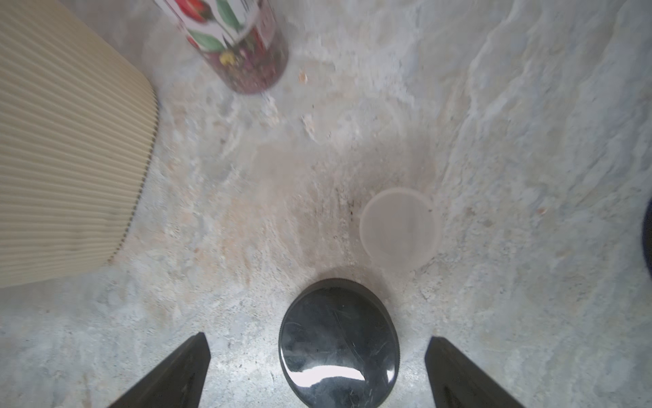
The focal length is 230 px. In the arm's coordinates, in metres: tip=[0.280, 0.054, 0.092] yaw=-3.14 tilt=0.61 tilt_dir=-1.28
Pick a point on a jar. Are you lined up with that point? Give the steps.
Jar: at (232, 30)
Going straight down, the gripper lands at: (335, 307)
Error right in the image ≈ -0.059 m
Error up in the image ≈ 0.164 m
Image right, in the arm's axes = (cos(yaw), sin(yaw)) = (cos(-3.14), sin(-3.14)) = (-1.000, -0.002)
Image up, in the arm's axes = (-sin(yaw), cos(yaw)) = (0.002, -1.000)
Move = error right × image right + error up × image up = -0.059 × (-1.000, -0.002) + 0.164 × (0.002, -1.000) = (0.059, -0.164) m
Target = tip + move = (0.280, 0.054) + (0.059, -0.164) = (0.339, -0.110) m
Distance to move = √(0.059² + (-0.164)²) = 0.174 m
Lined up (within 0.02 m)? 0.174 ≥ 0.02, so no
